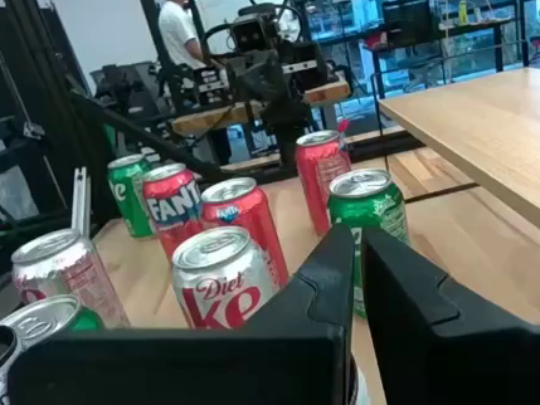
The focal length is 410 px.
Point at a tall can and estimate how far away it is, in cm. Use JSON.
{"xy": [224, 286], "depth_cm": 26.7}
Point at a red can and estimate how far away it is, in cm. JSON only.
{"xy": [322, 159], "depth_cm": 48.2}
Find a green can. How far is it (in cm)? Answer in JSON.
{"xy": [130, 166], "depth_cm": 62.0}
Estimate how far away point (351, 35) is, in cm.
395.5
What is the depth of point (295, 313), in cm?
6.2
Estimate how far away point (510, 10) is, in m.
4.09
